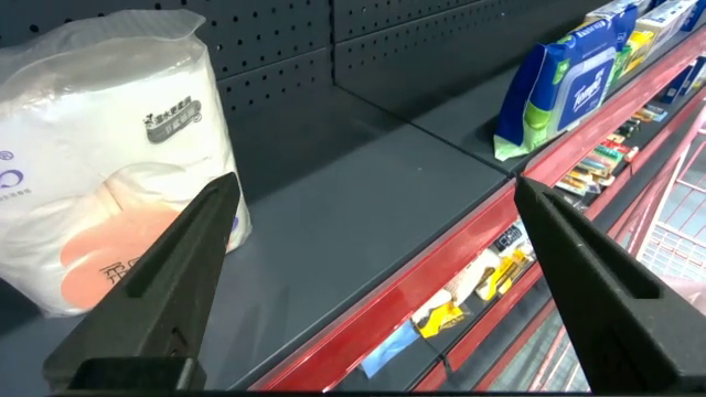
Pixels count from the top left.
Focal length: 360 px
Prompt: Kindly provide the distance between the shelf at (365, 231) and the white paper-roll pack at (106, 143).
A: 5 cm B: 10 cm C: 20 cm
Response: C

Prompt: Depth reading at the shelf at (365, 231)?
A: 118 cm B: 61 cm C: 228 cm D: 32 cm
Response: D

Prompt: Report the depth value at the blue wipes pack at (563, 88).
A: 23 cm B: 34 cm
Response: B

